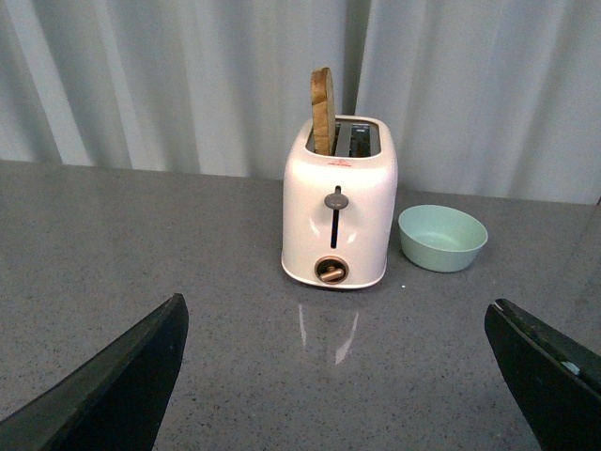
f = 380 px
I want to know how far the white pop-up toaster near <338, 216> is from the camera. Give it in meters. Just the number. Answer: 0.389
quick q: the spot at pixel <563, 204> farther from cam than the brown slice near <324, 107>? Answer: Yes.
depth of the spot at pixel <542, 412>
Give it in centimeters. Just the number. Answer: 8.1
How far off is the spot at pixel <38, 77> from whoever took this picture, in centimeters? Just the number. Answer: 68.9
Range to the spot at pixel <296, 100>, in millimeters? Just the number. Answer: 648
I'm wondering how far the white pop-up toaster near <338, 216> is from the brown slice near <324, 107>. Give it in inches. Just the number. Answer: 5.0
